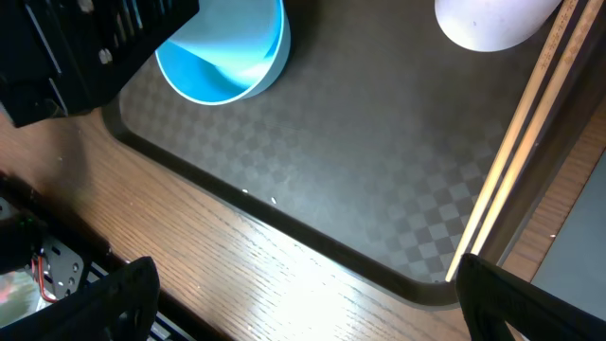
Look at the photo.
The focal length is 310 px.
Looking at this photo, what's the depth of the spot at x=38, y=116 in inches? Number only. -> 4.9
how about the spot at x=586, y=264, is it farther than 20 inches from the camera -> no
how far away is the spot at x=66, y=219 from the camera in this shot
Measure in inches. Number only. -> 15.1
